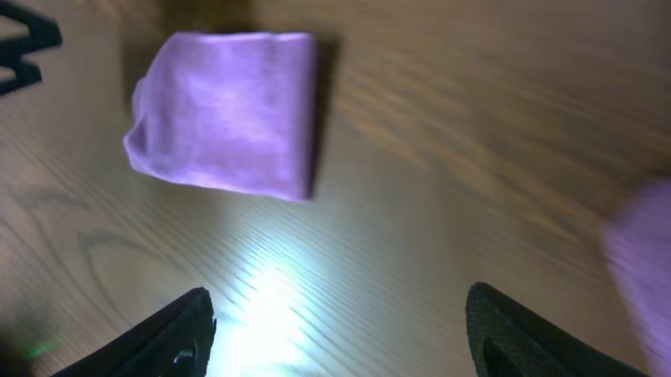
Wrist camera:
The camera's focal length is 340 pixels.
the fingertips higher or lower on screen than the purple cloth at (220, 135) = Lower
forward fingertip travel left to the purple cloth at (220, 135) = 18.7 cm
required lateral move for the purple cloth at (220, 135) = Left
